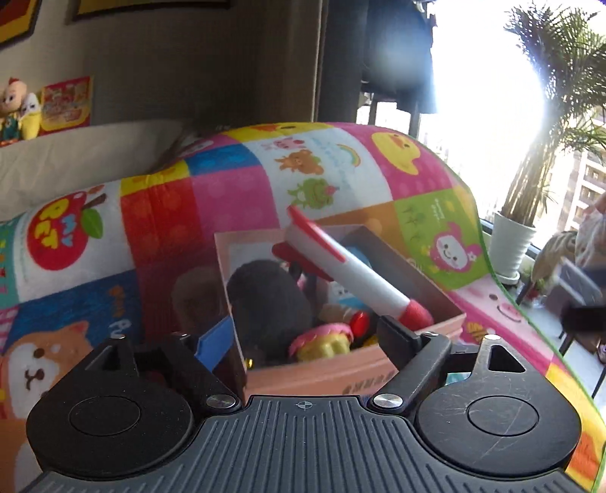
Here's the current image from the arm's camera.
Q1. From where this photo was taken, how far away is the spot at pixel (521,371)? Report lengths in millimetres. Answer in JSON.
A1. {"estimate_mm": 70}

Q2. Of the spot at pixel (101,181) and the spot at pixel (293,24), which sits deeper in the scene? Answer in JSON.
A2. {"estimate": "spot at pixel (101,181)"}

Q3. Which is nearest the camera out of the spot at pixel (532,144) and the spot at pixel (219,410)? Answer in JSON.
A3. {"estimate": "spot at pixel (219,410)"}

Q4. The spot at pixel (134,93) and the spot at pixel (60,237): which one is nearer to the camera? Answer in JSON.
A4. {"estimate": "spot at pixel (60,237)"}

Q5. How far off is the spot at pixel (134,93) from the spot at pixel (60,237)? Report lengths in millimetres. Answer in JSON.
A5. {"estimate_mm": 887}

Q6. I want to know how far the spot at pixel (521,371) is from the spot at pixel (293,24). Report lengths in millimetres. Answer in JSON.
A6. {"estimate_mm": 830}

